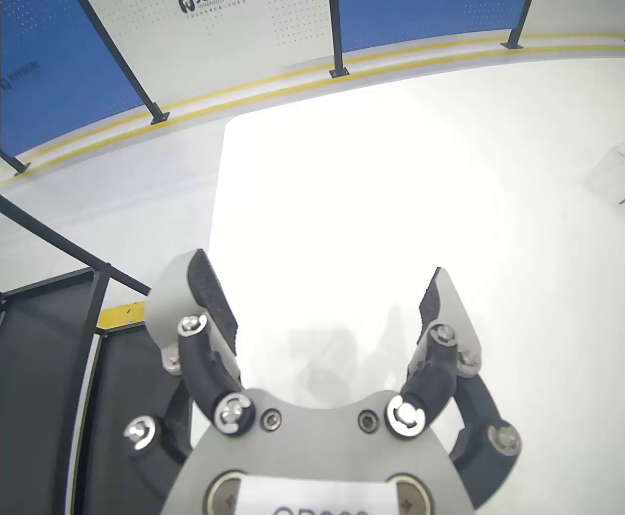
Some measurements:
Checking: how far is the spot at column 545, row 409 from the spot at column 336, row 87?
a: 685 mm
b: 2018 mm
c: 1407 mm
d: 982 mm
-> b: 2018 mm
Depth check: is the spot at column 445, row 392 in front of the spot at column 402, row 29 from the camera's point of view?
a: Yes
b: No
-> a: Yes
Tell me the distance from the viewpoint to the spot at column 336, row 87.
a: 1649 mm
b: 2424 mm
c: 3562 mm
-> a: 1649 mm
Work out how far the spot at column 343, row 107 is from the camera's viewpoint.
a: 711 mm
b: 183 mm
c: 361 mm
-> c: 361 mm
